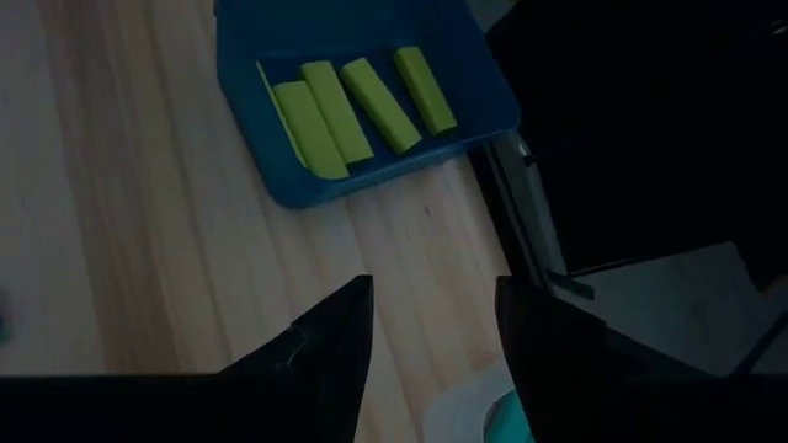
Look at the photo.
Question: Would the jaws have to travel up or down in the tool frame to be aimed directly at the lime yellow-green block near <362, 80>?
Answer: up

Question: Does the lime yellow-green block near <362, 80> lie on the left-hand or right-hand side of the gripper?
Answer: left

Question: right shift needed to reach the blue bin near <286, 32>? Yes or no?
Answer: no

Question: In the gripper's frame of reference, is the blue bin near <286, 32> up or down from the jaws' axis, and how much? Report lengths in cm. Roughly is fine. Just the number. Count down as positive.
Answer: -8

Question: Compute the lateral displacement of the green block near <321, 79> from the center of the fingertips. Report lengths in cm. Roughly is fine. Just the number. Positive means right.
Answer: -6

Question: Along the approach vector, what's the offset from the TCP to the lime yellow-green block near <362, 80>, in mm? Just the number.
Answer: 214

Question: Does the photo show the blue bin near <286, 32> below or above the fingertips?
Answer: above

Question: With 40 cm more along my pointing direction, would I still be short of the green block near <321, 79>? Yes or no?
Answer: no

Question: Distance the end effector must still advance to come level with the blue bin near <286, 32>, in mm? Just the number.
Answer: 183

